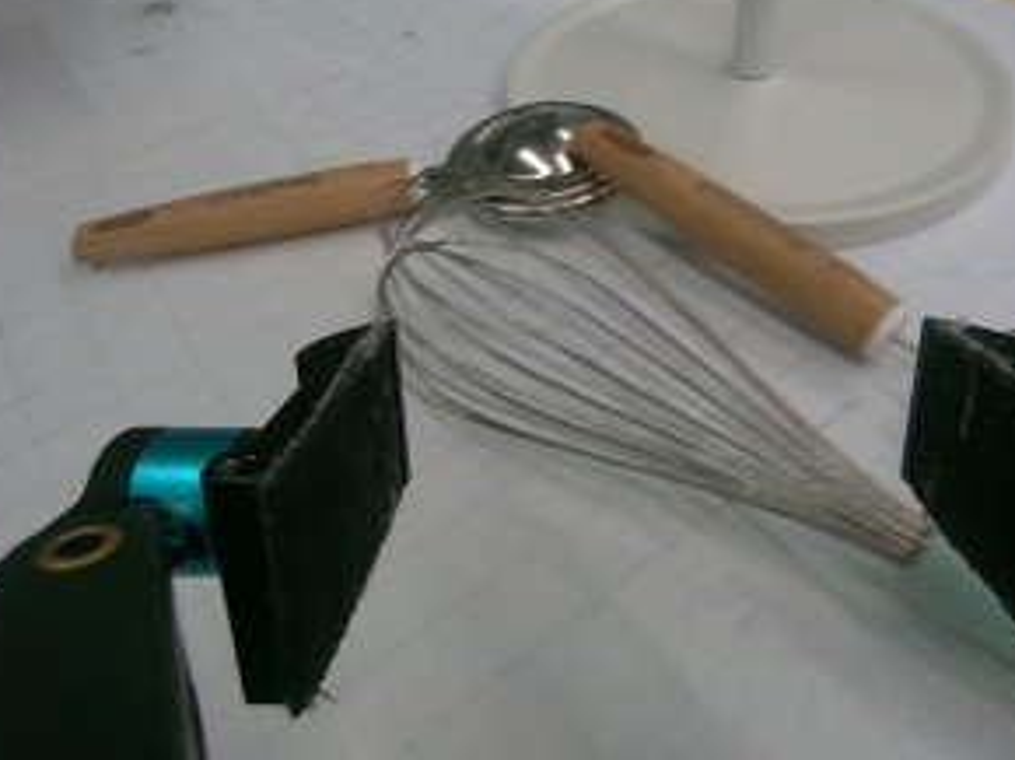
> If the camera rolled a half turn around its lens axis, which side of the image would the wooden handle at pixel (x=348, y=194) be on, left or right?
right
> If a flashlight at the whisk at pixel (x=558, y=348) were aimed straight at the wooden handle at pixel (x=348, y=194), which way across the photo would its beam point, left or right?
left
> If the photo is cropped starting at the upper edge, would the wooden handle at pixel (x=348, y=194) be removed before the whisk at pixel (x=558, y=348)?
yes
